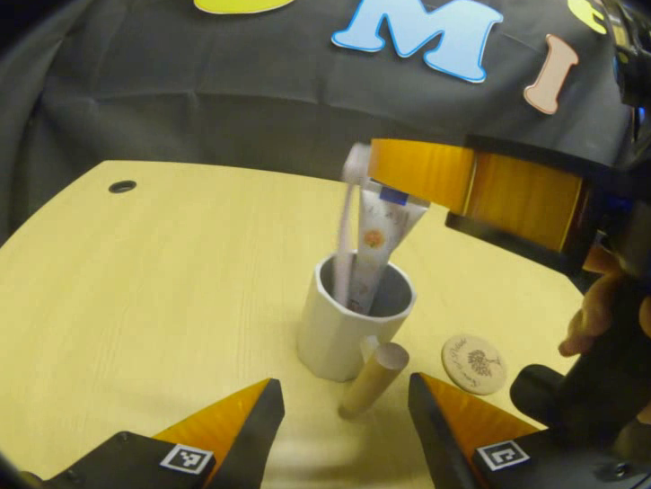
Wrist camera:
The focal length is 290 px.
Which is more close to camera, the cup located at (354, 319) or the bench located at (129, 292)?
the cup
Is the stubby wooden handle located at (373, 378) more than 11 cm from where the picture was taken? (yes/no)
yes
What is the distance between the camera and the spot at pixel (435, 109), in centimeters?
58.7 cm
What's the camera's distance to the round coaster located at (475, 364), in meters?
0.277 m
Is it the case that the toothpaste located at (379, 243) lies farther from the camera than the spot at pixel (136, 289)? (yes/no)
no
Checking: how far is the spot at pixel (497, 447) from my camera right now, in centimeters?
5.7 cm
